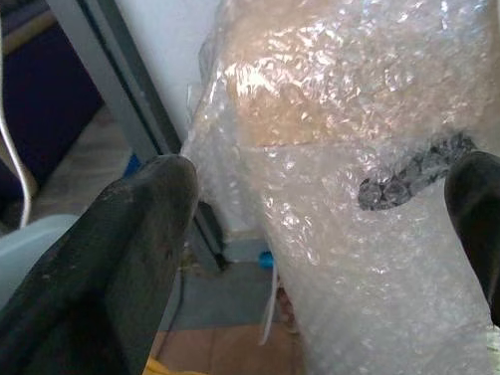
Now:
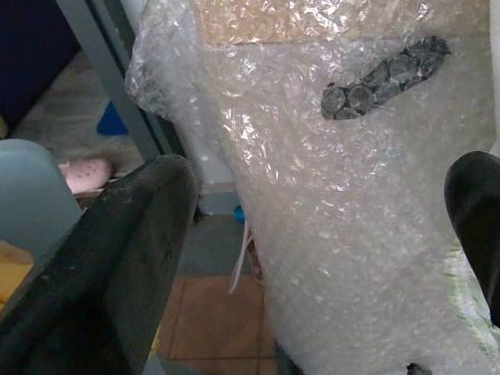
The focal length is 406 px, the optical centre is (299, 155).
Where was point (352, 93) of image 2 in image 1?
[387, 189]
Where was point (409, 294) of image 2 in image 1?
[452, 364]
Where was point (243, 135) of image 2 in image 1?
[284, 222]
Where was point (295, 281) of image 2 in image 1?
[337, 352]
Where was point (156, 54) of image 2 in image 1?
[202, 152]
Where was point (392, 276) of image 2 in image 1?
[434, 347]
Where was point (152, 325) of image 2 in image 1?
on the gripper
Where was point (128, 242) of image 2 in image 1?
on the gripper
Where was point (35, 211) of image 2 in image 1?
hidden
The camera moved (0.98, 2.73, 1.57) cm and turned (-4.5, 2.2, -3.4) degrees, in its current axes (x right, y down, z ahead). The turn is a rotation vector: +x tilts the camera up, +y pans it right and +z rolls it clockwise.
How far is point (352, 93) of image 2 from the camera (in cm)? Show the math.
Same point in image 1: (387, 189)
Lens distortion: small
With the camera's turn undone = (387, 189) rotated by (4.5, -2.2, 3.4) degrees = (369, 162)
Parallax in y = 162 - 93 = 69 px
Pixels from centre = 162 - 155 = 7 px
Depth = (focal length × move down - pixels from centre × move ahead) / parallax = (406 × 2.73 - 7 × 1.57) / 69 = (1108.38 - 10.99) / 69 = 1097.39 / 69 = 15.9 cm
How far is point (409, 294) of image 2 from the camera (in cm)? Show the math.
Same point in image 1: (452, 364)
Lens distortion: small
With the camera's turn undone = (452, 364) rotated by (4.5, -2.2, 3.4) degrees = (418, 331)
Parallax in y = 331 - 294 = 37 px
Pixels from centre = 331 - 155 = 176 px
Depth = (focal length × move down - pixels from centre × move ahead) / parallax = (406 × 2.73 - 176 × 1.57) / 37 = (1108.38 - 276.32) / 37 = 832.06 / 37 = 22.5 cm
